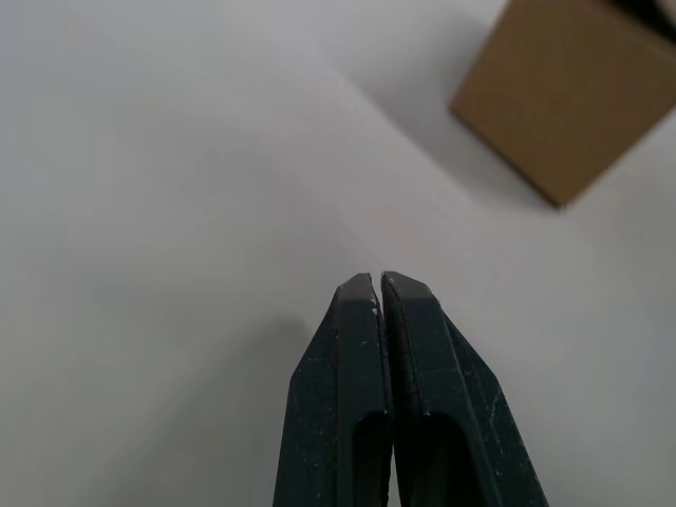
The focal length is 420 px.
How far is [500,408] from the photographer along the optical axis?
61mm

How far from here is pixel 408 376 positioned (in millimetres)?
63

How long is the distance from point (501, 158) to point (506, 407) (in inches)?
4.78

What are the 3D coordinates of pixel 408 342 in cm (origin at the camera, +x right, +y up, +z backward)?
(1.1, -1.5, -6.7)

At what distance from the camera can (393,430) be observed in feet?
0.20

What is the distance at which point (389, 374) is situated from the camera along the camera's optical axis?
2.50 inches

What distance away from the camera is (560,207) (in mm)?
155

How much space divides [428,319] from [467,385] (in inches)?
0.50

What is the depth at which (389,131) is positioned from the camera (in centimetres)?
15.4

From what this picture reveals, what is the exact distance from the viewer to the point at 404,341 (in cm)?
6.8

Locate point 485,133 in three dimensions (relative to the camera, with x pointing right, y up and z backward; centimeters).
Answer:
(5.5, 4.4, -15.5)

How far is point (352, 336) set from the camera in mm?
69

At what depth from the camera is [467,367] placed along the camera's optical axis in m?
0.07

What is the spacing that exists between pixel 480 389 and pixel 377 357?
0.63 inches

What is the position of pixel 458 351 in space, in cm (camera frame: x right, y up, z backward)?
(1.9, -1.6, -6.8)
